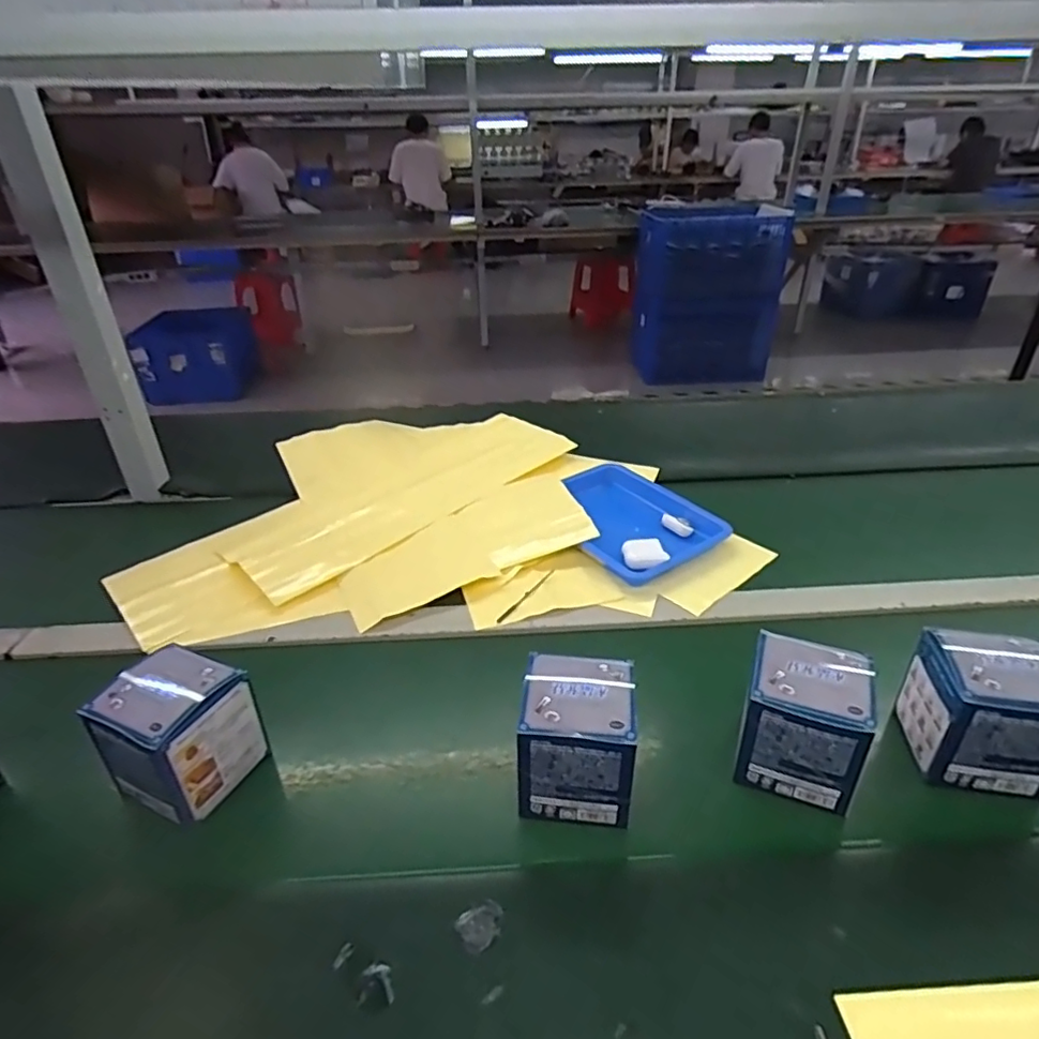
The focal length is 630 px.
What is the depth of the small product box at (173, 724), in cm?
48.1
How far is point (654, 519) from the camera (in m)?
0.791
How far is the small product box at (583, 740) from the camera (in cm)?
47.2
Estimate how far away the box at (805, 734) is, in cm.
48.4
